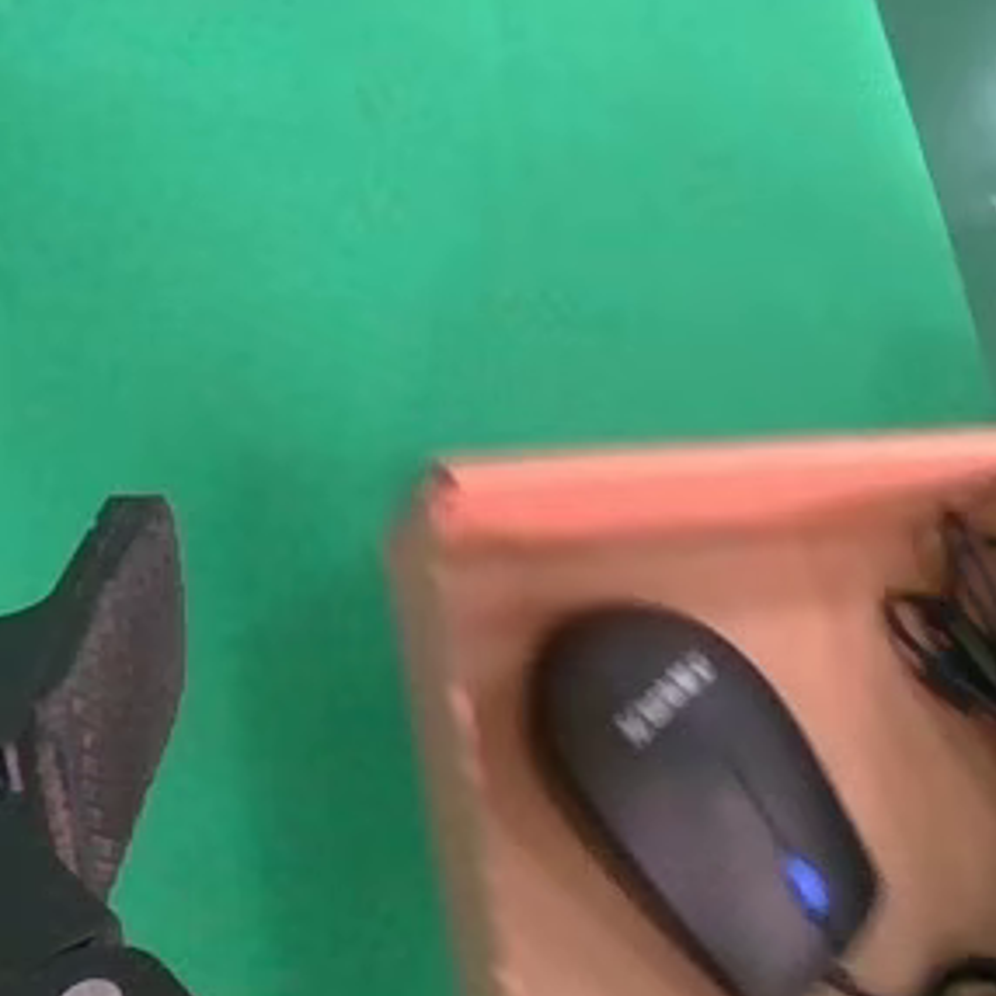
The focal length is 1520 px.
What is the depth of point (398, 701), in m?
0.363
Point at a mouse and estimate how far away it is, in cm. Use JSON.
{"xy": [677, 753], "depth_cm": 34.4}
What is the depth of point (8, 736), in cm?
10.6
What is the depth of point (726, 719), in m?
0.349
